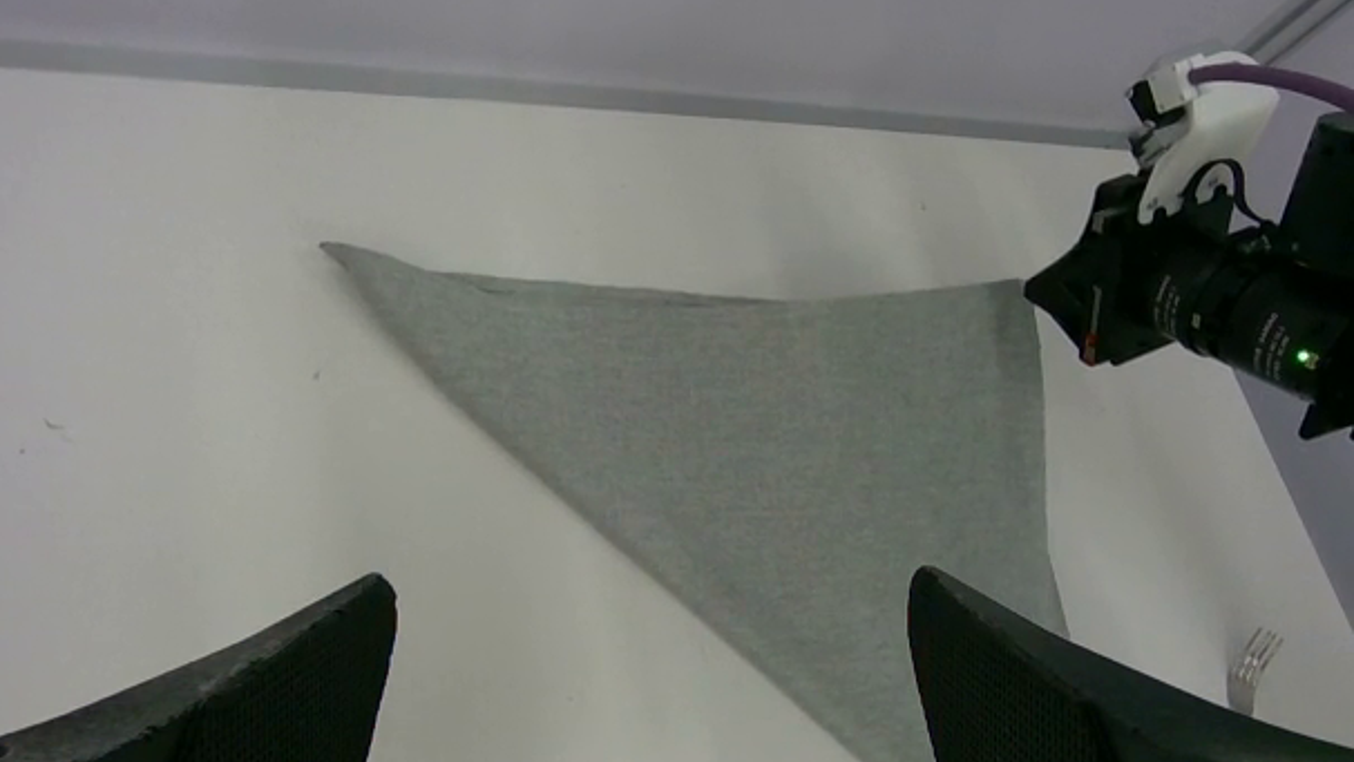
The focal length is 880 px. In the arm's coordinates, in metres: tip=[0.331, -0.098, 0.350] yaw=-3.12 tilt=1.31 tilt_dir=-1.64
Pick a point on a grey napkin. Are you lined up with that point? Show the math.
Grey napkin: pixel (780, 456)
Spot straight below the gripper: (430, 754)
Error right in the image ≈ 0.207 m
Error up in the image ≈ 0.194 m
Image right, in the arm's axes = (cos(yaw), sin(yaw)) = (cos(-3.12), sin(-3.12)) = (-1.000, -0.022)
Image up, in the arm's axes = (-sin(yaw), cos(yaw)) = (0.022, -1.000)
Move = error right × image right + error up × image up = 0.207 × (-1.000, -0.022) + 0.194 × (0.022, -1.000) = (-0.203, -0.199) m
Target = tip + move = (0.331, -0.098) + (-0.203, -0.199) = (0.128, -0.297) m
Length of the move = √((-0.203)² + (-0.199)²) = 0.284 m
Lined up (within 0.02 m)? 0.284 ≥ 0.02, so no
